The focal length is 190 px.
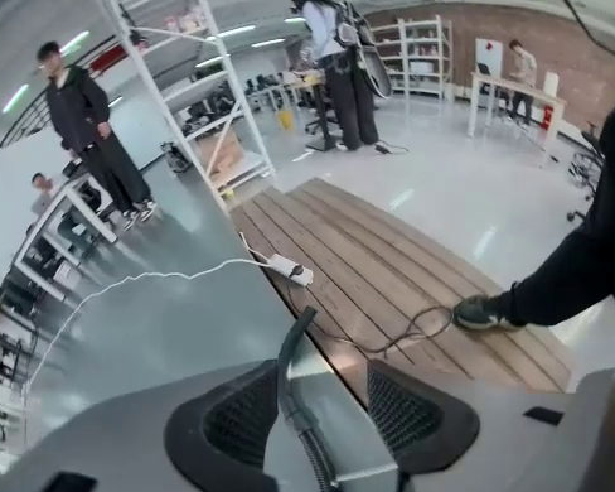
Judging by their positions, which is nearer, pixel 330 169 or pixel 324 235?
pixel 324 235

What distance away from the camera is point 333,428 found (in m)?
0.307

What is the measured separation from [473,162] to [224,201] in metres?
2.425

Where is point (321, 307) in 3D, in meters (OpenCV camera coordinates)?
(0.047, 0.206, 0.617)

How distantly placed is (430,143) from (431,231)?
1399 millimetres

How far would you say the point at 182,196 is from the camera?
1.510 meters

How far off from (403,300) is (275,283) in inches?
18.90

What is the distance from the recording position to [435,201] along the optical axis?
1.154m

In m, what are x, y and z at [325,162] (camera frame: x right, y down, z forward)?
(0.176, -0.859, 1.884)

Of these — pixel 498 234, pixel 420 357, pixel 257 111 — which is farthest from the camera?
pixel 257 111

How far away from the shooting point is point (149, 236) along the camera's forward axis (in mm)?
1203

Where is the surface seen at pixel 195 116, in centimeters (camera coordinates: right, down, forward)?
(-142.3, -166.3, 206.3)

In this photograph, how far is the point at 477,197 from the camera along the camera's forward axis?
3.540 feet

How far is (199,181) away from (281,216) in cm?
110.9

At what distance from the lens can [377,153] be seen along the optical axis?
176.4 cm

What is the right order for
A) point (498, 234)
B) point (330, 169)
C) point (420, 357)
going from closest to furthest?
point (420, 357) < point (498, 234) < point (330, 169)

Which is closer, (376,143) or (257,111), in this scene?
(376,143)

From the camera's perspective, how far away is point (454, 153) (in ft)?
4.948

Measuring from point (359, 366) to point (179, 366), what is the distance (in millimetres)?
571

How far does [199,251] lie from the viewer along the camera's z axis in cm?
84.9

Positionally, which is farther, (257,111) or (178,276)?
(257,111)

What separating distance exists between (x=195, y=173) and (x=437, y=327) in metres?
2.370

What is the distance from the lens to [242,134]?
379.6cm
